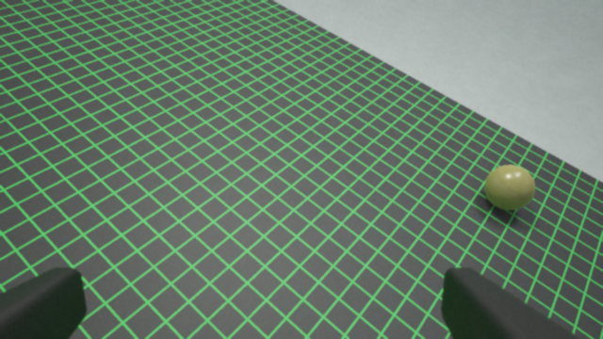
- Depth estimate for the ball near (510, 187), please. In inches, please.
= 13
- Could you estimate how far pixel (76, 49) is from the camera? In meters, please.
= 0.42
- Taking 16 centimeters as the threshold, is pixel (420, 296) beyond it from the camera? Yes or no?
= yes
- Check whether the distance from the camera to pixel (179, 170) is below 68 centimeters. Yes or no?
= yes
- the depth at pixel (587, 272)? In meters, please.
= 0.33
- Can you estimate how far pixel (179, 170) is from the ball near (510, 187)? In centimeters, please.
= 28
